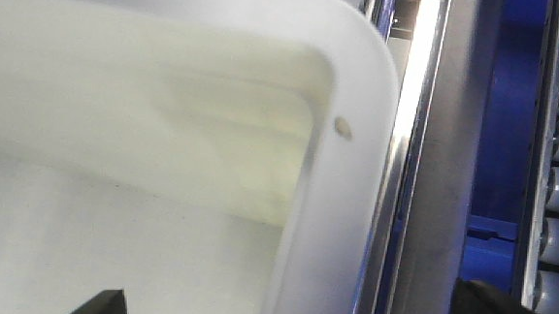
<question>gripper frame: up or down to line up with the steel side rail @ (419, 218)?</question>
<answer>down</answer>
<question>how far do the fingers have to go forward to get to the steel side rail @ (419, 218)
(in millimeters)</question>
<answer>156</answer>
